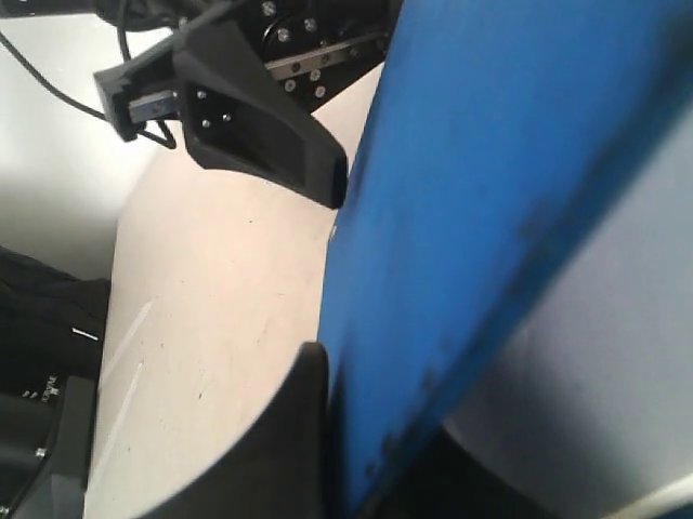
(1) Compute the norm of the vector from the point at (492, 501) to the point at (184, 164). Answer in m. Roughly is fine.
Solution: 0.62
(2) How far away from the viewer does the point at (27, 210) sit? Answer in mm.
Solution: 782
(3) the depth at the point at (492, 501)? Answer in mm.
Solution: 64
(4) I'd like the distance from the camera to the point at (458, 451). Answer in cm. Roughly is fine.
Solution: 8
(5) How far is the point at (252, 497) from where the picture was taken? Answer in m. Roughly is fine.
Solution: 0.06
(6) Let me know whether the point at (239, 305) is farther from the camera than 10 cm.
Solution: yes
